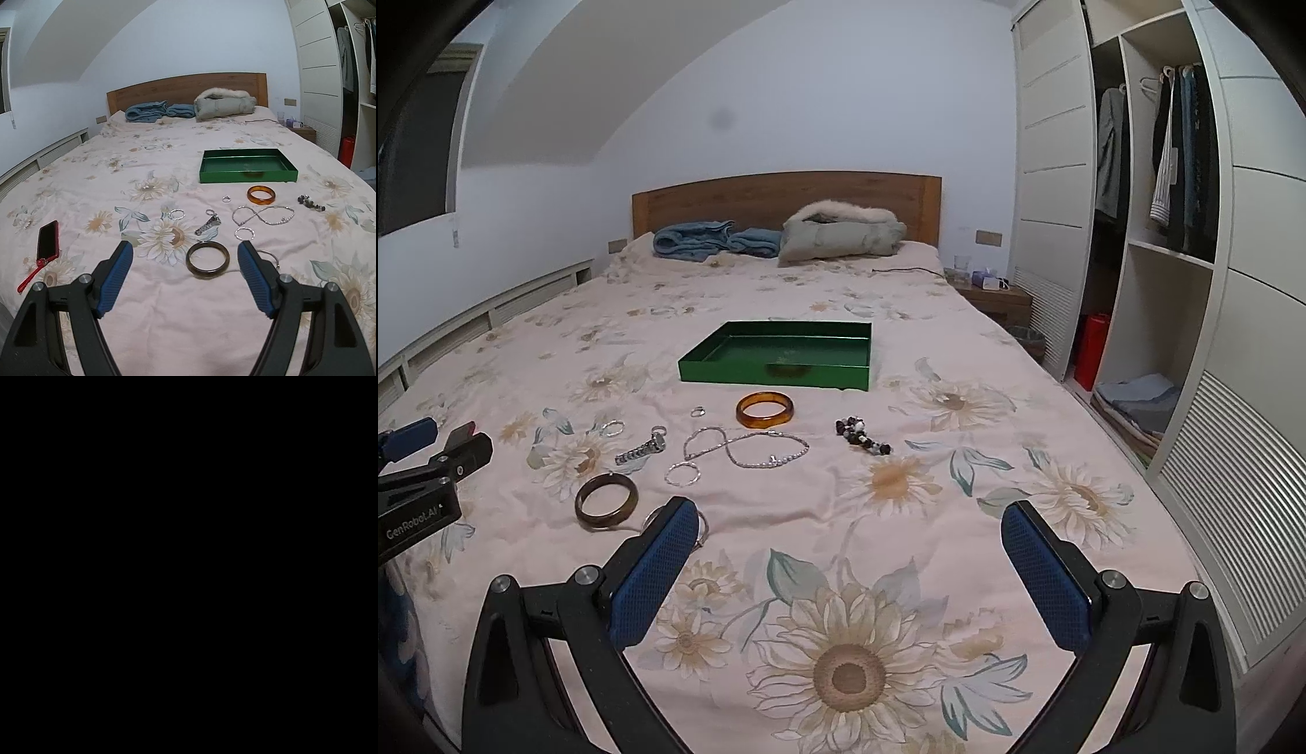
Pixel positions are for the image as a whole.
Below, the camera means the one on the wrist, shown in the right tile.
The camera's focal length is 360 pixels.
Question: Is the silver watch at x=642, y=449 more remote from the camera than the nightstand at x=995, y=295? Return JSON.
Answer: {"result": false}

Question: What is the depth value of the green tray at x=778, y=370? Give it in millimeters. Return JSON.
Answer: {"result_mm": 512}

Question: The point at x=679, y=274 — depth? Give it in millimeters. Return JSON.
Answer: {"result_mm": 1437}

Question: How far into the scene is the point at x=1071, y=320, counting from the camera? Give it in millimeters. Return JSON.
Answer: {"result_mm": 1357}

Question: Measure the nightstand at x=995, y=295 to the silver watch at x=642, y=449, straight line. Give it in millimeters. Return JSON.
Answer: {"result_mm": 1713}

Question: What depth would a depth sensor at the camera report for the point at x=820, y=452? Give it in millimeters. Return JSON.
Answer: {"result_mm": 386}

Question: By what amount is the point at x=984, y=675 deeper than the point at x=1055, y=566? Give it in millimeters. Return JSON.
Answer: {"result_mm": 105}

